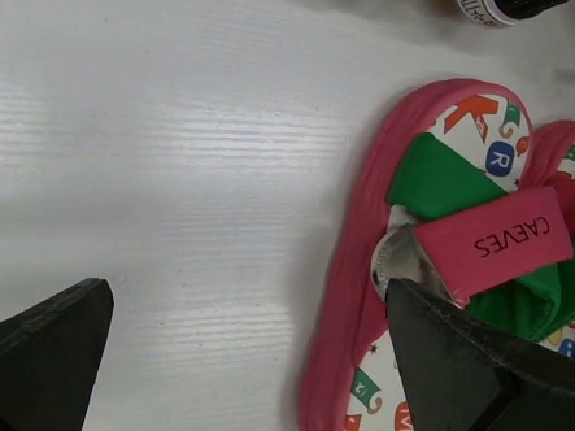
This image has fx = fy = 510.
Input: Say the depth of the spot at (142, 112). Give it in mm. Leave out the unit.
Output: 253
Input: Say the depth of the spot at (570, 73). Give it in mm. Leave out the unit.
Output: 387
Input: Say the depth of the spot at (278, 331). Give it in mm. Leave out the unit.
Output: 296
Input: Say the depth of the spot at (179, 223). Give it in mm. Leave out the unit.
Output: 265
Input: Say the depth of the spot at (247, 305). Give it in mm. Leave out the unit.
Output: 285
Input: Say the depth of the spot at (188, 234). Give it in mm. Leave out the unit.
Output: 268
